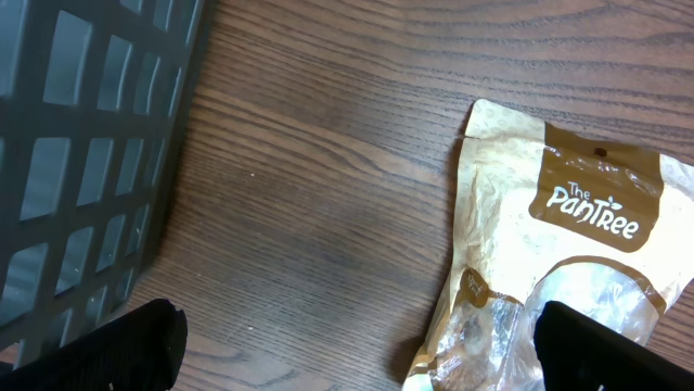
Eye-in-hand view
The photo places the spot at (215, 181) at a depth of 23.0 centimetres.
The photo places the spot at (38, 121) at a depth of 9.8 centimetres.
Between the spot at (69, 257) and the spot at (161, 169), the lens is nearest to the spot at (69, 257).
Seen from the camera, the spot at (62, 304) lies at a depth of 13.6 centimetres.
